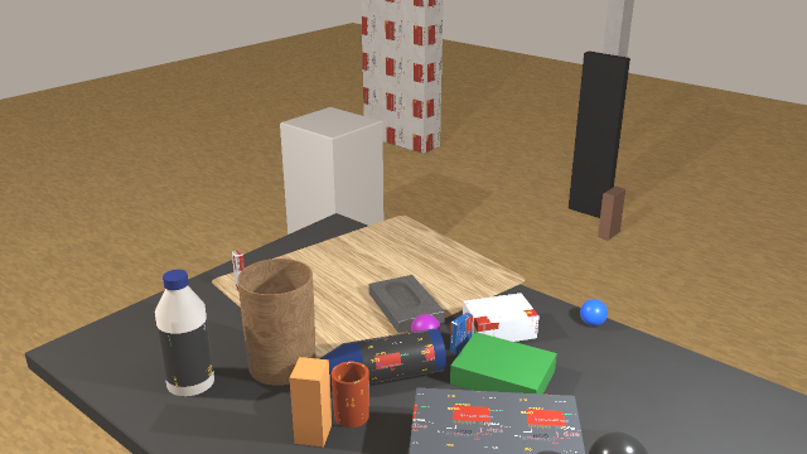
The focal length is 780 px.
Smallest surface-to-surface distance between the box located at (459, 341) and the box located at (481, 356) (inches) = 0.5
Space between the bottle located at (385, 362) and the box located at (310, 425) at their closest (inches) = 1.9
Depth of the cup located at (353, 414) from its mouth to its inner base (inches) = 2.3
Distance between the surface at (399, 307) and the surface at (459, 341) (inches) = 4.9
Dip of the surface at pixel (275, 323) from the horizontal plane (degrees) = 89
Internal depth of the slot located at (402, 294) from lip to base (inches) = 0.3
